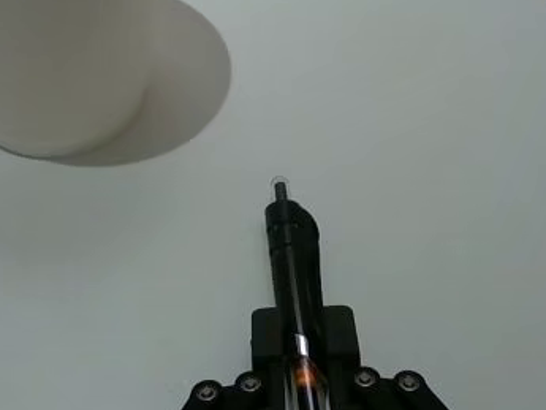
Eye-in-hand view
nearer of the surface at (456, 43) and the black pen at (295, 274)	the black pen at (295, 274)
